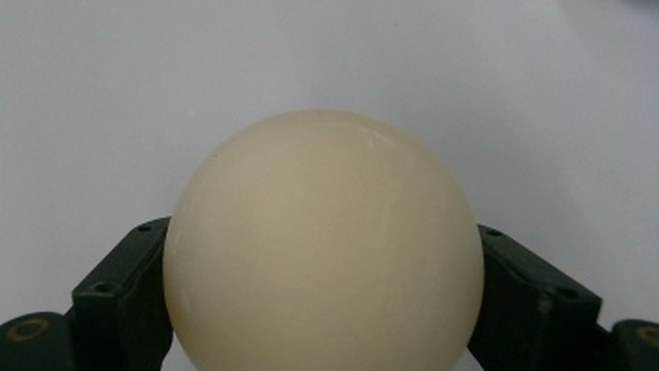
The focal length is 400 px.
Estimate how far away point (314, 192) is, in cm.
7.0
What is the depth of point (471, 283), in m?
0.075
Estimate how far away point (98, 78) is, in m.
0.137
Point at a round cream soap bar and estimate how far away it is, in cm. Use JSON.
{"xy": [323, 251], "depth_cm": 6.7}
